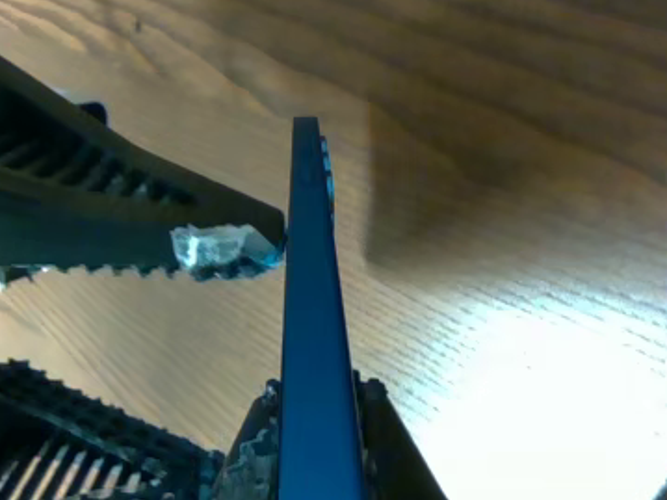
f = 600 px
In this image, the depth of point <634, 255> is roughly 16.9 centimetres.
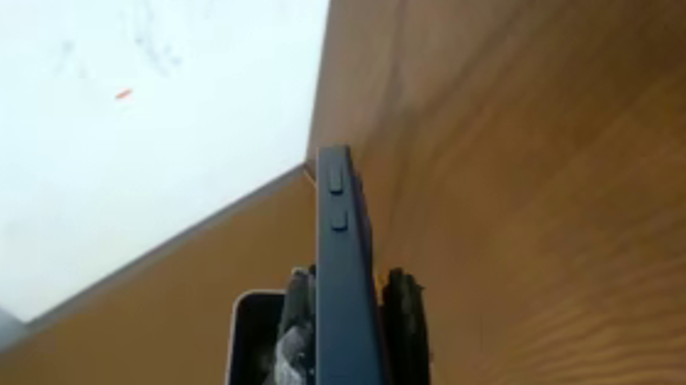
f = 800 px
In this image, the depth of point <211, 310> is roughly 87.2 centimetres.
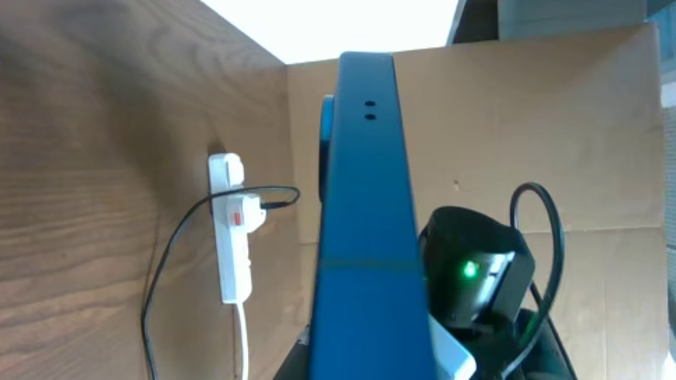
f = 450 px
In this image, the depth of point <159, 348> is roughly 46.9 centimetres.
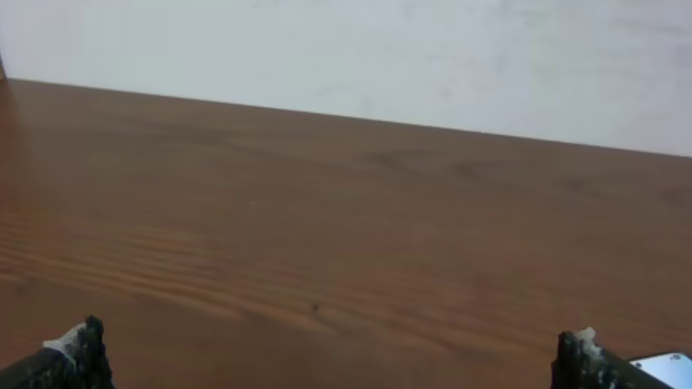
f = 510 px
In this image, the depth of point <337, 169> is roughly 50.6 centimetres.
